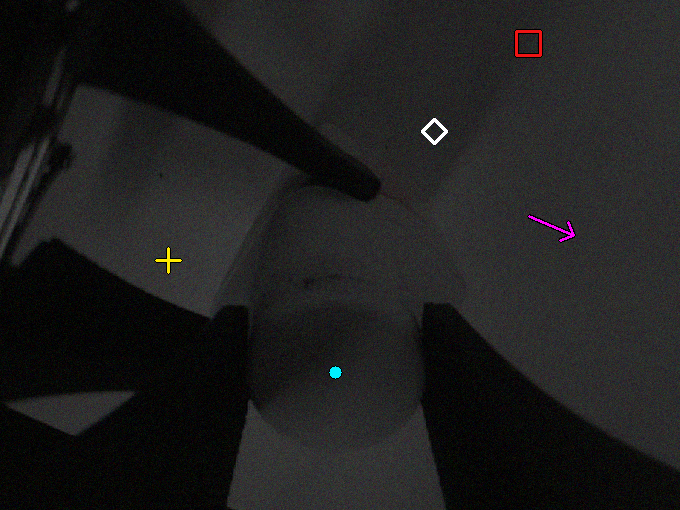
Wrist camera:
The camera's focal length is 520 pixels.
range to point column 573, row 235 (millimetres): 229
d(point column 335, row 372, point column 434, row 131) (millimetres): 135
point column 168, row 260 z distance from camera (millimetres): 238
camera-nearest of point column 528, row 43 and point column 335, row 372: point column 335, row 372
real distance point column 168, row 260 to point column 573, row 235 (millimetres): 181
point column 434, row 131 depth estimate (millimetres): 215
